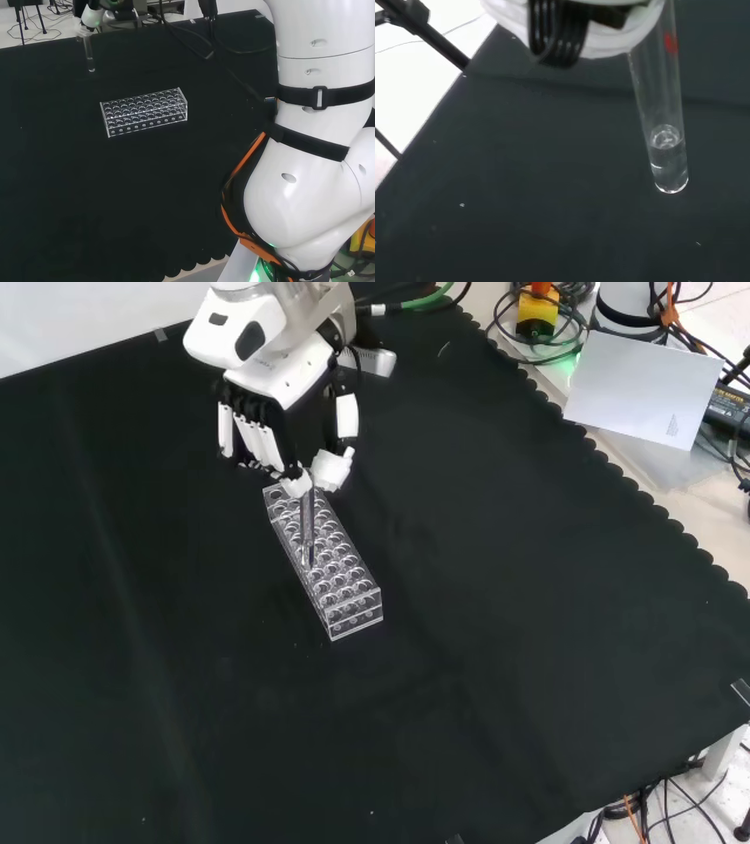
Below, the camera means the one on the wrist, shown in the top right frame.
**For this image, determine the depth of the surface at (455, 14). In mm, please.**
2242 mm

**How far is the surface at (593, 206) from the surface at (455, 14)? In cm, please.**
196.6 cm

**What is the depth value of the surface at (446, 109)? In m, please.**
0.582 m

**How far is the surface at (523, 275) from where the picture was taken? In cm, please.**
42.2 cm

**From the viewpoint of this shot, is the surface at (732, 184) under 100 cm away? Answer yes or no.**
yes

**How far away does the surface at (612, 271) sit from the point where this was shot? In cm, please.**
40.5 cm

